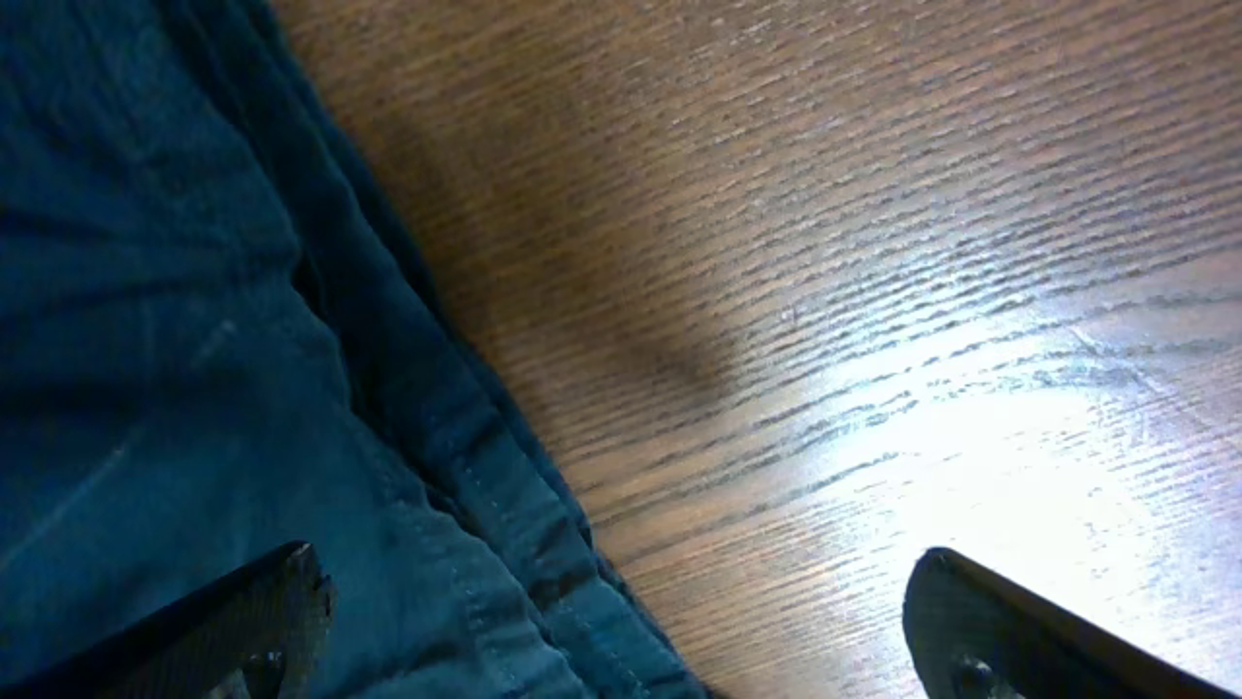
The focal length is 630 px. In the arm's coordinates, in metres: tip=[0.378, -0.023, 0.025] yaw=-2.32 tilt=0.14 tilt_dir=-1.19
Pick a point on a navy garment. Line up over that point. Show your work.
Navy garment: pixel (253, 404)
Spot straight below the gripper: (605, 468)
Error right in the picture ≈ -0.066 m
Error up in the picture ≈ 0.015 m
Picture right, in the arm's axes = (cos(yaw), sin(yaw)) = (cos(-2.32), sin(-2.32)) = (-0.681, -0.732)
Picture up, in the arm's axes = (-sin(yaw), cos(yaw)) = (0.732, -0.681)
Move = error right × picture right + error up × picture up = -0.066 × (-0.681, -0.732) + 0.015 × (0.732, -0.681) = (0.056, 0.038) m
New position = tip + move = (0.378, -0.023) + (0.056, 0.038) = (0.434, 0.015) m
Distance to move = √(0.056² + 0.038²) = 0.068 m
Lined up already (within 0.02 m)? 0.068 ≥ 0.02, so no
